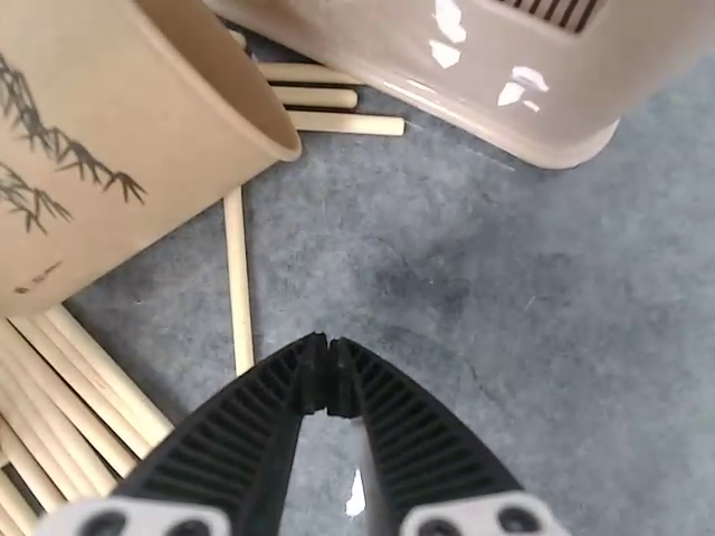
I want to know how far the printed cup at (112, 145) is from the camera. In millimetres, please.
106 mm.
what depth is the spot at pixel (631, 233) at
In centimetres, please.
16.3 cm.
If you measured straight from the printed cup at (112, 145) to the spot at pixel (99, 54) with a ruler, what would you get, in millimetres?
18 mm.
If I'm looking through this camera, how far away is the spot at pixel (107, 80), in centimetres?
9.9 cm.
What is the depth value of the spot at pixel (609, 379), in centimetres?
16.2 cm.
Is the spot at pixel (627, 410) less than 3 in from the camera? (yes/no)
No.
